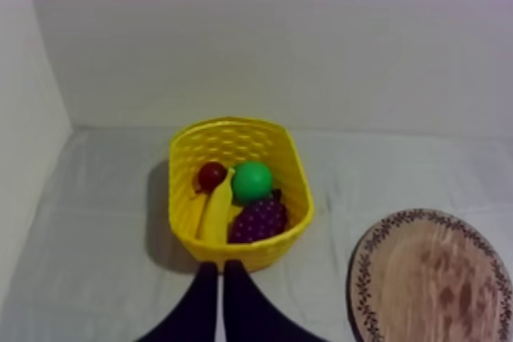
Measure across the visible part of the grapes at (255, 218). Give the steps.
Actual size ≈ 8.9 cm
Endpoints: (228, 228), (285, 209)
Apparent size = √((285 - 228)² + (228 - 209)²) = 60 px
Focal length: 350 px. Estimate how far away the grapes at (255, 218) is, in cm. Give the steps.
Distance = focal length · actual size / apparent size = 350 · 8.9 / 60 = 51.9 cm
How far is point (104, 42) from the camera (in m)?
0.579
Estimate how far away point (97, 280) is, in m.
0.489
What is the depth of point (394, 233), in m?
0.515
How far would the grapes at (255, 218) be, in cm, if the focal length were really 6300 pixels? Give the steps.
Distance = focal length · actual size / apparent size = 6300 · 8.9 / 60 = 934.5 cm
